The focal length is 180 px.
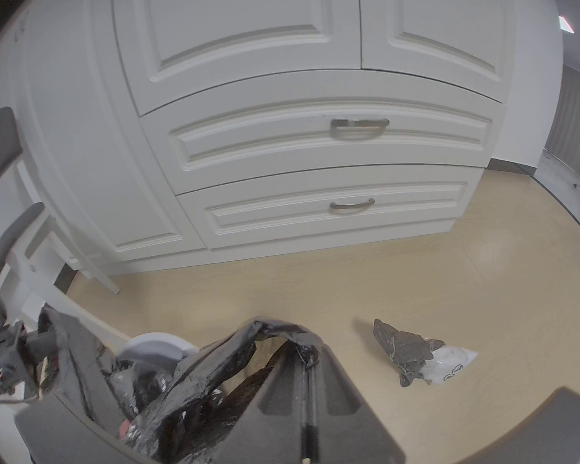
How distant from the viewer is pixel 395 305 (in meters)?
0.383

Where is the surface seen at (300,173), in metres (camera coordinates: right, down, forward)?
(0.021, -0.119, 0.369)

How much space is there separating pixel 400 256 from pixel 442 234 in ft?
0.706

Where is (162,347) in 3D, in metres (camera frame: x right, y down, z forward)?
(-0.163, 0.139, 0.178)

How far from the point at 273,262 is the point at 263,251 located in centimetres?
4.2

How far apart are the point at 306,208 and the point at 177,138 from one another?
0.307m

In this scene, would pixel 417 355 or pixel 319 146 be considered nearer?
pixel 417 355

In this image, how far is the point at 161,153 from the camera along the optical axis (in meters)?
0.315

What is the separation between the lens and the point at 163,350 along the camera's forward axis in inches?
7.16

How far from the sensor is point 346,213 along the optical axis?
446mm

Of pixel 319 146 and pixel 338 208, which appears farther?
pixel 338 208

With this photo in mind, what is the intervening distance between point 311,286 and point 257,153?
1.116ft

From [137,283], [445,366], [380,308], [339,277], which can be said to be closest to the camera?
[445,366]

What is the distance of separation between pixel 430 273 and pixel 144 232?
81.9 centimetres

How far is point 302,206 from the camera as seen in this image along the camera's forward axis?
0.427m

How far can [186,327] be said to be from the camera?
0.422 meters

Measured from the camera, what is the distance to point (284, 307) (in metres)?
0.433

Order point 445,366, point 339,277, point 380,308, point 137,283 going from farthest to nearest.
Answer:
1. point 137,283
2. point 339,277
3. point 380,308
4. point 445,366

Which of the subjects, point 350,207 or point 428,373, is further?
point 350,207

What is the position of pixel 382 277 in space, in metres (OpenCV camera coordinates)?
(0.250, 0.119, 0.449)

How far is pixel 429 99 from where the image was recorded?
9.88 inches

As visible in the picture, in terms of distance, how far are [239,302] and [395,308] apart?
0.400 meters

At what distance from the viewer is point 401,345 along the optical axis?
0.236m
